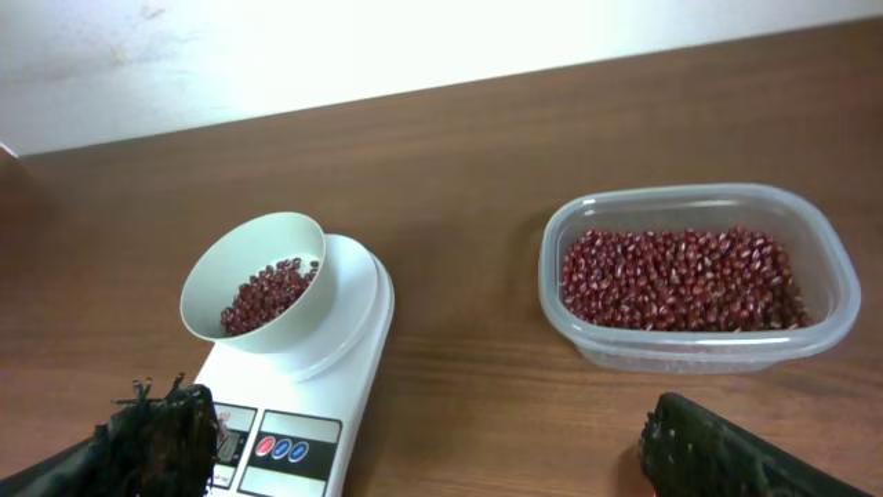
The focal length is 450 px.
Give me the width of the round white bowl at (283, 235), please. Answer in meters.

0.120

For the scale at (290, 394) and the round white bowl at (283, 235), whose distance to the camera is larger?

round white bowl

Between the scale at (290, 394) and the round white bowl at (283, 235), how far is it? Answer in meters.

0.133

